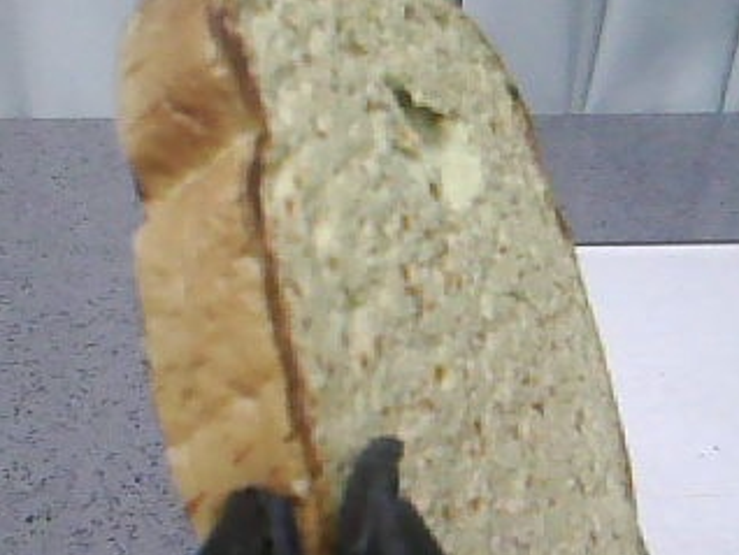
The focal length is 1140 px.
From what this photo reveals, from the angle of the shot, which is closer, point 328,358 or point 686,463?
point 328,358

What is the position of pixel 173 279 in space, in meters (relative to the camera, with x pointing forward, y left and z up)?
(0.127, 0.022, 0.000)

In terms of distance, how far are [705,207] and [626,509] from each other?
500mm

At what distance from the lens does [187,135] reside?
0.130m

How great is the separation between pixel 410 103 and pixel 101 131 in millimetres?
585

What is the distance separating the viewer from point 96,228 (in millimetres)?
615

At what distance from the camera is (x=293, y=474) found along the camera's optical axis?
120mm

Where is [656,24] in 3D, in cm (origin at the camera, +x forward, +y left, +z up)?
(75.4, -18.5, 16.4)

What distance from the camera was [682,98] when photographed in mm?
788

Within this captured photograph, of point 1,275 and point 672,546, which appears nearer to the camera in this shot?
point 672,546

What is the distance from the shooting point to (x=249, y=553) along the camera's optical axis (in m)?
0.103

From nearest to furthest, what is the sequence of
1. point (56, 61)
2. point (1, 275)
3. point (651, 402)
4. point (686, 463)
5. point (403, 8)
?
1. point (403, 8)
2. point (686, 463)
3. point (651, 402)
4. point (1, 275)
5. point (56, 61)

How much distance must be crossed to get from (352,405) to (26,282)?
1.539 ft

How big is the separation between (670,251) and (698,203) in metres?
0.079

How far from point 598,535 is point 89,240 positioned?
46.5 centimetres

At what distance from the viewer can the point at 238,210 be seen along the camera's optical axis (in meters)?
0.124

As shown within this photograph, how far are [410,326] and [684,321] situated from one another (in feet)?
1.413

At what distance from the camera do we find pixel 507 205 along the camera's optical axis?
0.602ft

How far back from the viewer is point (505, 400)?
16.6cm

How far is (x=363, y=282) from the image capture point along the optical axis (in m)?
0.139

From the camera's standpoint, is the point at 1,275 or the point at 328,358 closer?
the point at 328,358

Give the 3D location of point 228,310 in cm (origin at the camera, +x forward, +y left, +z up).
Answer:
(12.4, 1.5, -0.4)

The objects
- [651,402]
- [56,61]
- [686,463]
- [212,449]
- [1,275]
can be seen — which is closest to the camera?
[212,449]
